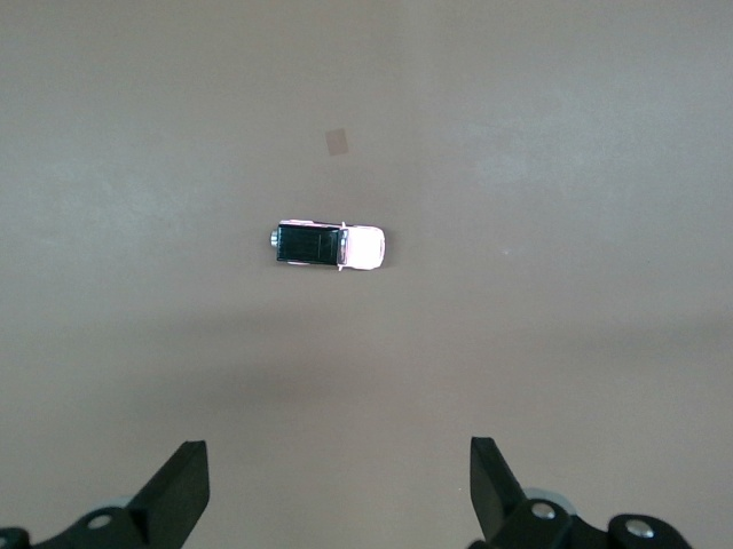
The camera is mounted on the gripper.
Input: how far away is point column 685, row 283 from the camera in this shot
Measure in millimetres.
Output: Around 541 millimetres.
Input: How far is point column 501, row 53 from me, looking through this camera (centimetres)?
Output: Roughly 51.5 centimetres.
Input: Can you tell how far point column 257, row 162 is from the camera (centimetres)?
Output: Roughly 54.4 centimetres.
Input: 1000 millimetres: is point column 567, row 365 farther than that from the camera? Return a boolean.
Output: false
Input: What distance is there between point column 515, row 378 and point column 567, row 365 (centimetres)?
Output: My estimate is 6.7 centimetres.
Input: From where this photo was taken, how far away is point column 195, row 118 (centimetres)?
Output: 53.9 centimetres.
